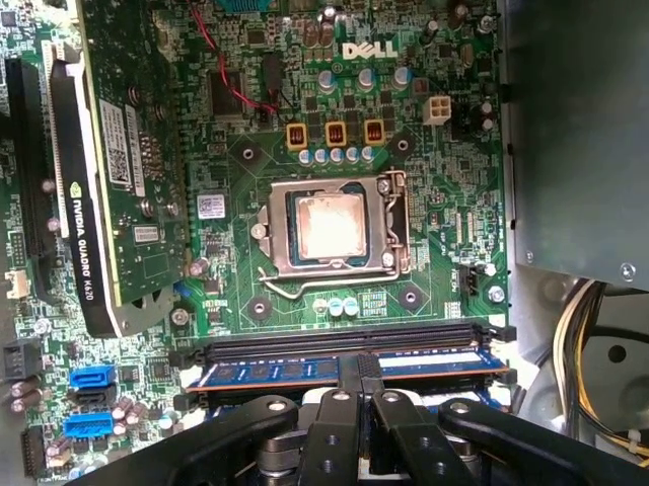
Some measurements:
In the real world, the longest dimension of the CPU socket seen at (328, 232) is about 0.072m.
The true width of the CPU socket seen at (328, 232) is 0.051m.
The CPU socket seen at (328, 232) has a depth from the camera of 0.191m.
